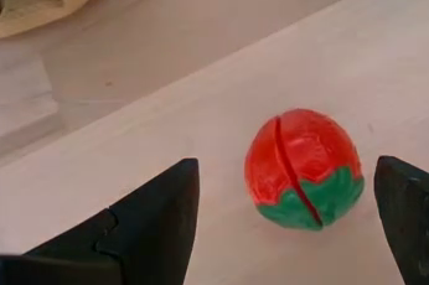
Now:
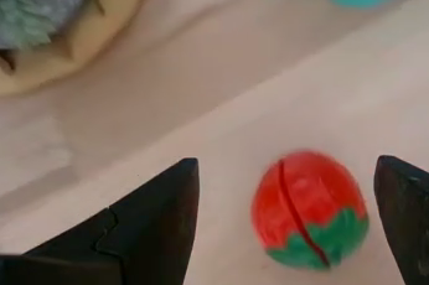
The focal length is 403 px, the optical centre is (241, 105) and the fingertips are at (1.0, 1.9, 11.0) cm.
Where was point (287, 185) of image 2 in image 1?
[283, 143]
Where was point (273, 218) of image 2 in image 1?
[267, 175]
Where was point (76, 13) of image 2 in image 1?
out of view
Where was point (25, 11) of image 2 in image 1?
out of view
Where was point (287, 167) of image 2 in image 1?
[283, 125]
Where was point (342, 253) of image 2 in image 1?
[336, 212]
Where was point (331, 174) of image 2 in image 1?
[328, 133]
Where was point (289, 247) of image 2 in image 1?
[282, 204]
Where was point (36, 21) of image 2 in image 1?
out of view
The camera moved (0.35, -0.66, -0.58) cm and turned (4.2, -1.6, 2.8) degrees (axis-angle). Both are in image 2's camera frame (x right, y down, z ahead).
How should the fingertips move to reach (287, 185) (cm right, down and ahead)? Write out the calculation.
In image 1: (283, 143)
Lens distortion: small
Without the rotation = (283, 143) rotated by (-4.2, 1.6, -2.8) degrees = (297, 171)
Parallax in y = 171 - 185 = -14 px
Pixels from centre = 171 - 105 = 66 px
Depth = (focal length * move down - pixels from centre * move ahead) / parallax = (403 * (-0.66) - 66 * (-0.58)) / (-14) = (-265.98 - (-38.28)) / (-14) = -227.7 / (-14) = 16.3 cm
Right of the camera = (x - centre x) * depth / focal length = (287 - 241) * 16.3 / 403 = 1.9 cm
Down from the camera = (y - centre y) * depth / focal length = (185 - 105) * 16.3 / 403 = 3.2 cm
Offset = (right, down, depth) - fingertips = (1.9, 3.2, 16.3) - (1.0, 1.9, 11.0) = (0.9, 1.3, 5.3) cm
Would the fingertips close on that exact spot? no
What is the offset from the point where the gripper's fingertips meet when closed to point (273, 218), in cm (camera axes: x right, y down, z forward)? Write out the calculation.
In image 1: (267, 175)
Lens distortion: small
Without the rotation = (267, 175) rotated by (-4.2, 1.6, -2.8) degrees = (283, 204)
Parallax in y = 204 - 218 = -14 px
Pixels from centre = 204 - 105 = 99 px
Depth = (focal length * move down - pixels from centre * move ahead) / parallax = (403 * (-0.66) - 99 * (-0.58)) / (-14) = (-265.98 - (-57.42)) / (-14) = -208.56 / (-14) = 14.9 cm
Right of the camera = (x - centre x) * depth / focal length = (273 - 241) * 14.9 / 403 = 1.2 cm
Down from the camera = (y - centre y) * depth / focal length = (218 - 105) * 14.9 / 403 = 4.2 cm
Offset = (right, down, depth) - fingertips = (1.2, 4.2, 14.9) - (1.0, 1.9, 11.0) = (0.2, 2.3, 3.9) cm
Would the fingertips close on that exact spot? no
